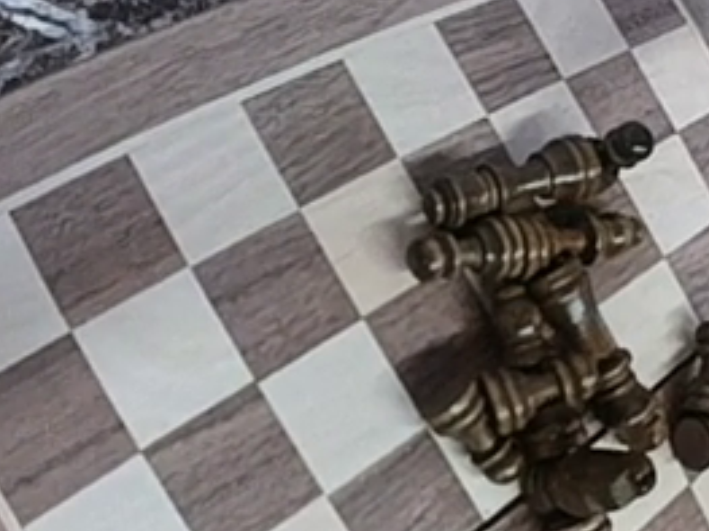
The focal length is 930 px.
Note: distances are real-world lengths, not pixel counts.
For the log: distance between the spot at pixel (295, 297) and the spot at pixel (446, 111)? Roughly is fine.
It comes to 7 centimetres.
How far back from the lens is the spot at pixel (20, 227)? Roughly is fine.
The depth is 19 centimetres.
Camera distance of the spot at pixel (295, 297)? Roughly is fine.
Estimated at 21 centimetres.
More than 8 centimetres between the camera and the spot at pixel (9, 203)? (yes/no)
yes
